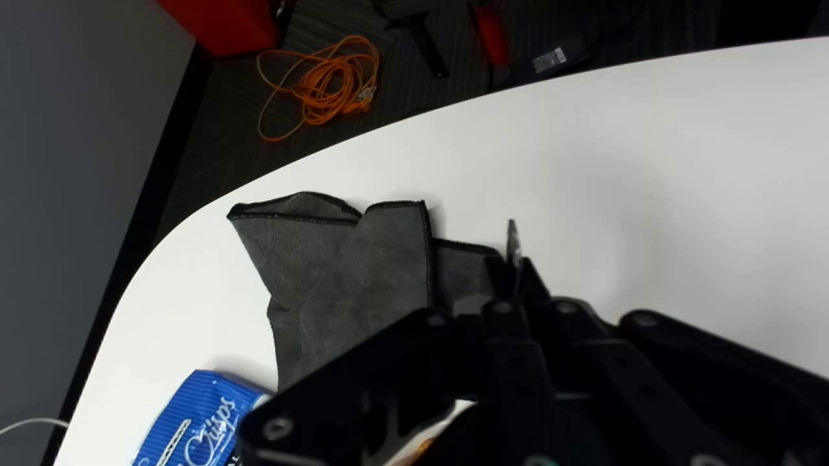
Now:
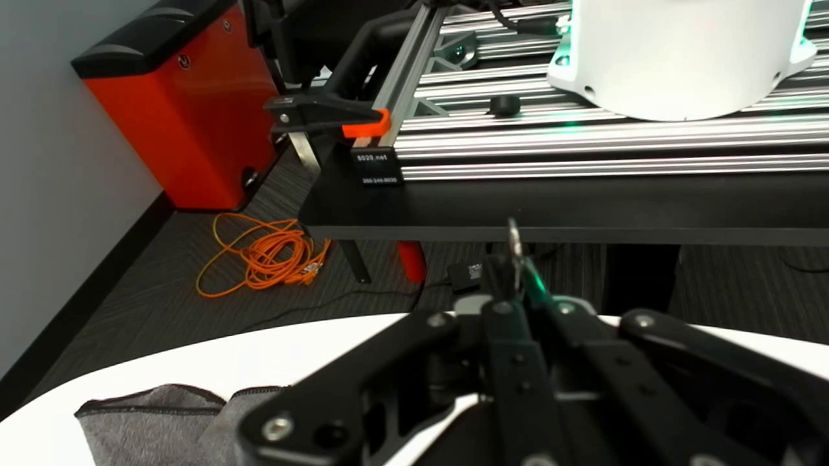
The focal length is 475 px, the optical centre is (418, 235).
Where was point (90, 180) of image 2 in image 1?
[124, 41]
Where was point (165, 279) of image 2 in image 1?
[229, 132]
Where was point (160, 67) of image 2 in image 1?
out of view
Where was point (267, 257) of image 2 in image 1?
[319, 91]
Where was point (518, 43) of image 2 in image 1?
out of view
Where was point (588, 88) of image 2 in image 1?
out of view
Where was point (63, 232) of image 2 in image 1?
[121, 101]
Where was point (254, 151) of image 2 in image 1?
out of view
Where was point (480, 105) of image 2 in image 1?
out of view
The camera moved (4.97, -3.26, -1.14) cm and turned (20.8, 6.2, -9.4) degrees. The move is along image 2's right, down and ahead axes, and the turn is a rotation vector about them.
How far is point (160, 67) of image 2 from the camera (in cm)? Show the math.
Match in image 1: out of view, so can't triangulate
Depth ≈ 147.1 cm
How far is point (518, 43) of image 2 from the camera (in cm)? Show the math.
Match in image 1: out of view, so can't triangulate
Depth ≈ 50.9 cm
